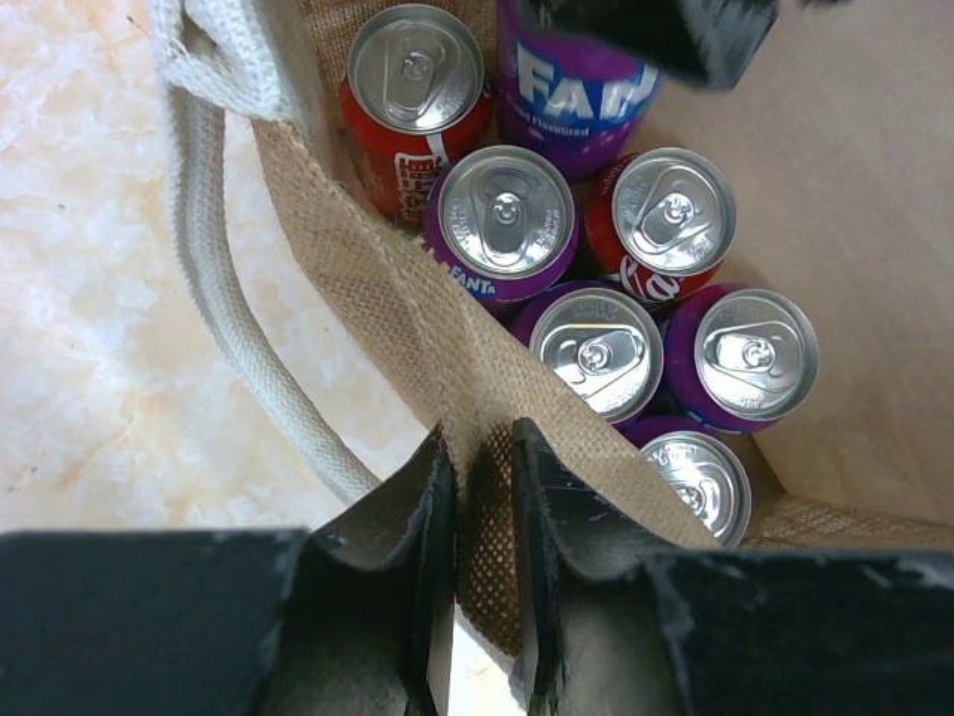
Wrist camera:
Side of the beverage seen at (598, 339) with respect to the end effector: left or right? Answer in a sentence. To line up with the beverage seen at (598, 339), the gripper must shift right.
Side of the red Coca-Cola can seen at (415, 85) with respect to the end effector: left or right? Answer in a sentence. To line up with the red Coca-Cola can seen at (415, 85), the gripper must shift left.
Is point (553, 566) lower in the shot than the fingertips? Yes.
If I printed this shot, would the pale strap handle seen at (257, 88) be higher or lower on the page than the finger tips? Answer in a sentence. The pale strap handle seen at (257, 88) is higher in the shot.
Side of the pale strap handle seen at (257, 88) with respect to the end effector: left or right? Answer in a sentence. To line up with the pale strap handle seen at (257, 88), the gripper must shift left.
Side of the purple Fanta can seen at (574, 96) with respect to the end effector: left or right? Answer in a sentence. To line up with the purple Fanta can seen at (574, 96), the gripper must shift right.
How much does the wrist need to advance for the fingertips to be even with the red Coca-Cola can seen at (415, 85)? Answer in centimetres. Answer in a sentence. Only counting the approach direction, the red Coca-Cola can seen at (415, 85) is forward of the fingertip plane by 14.7 cm.
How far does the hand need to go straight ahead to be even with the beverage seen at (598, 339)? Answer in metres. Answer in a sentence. Along where the gripper points, the separation between its tips and the beverage seen at (598, 339) is 0.071 m.
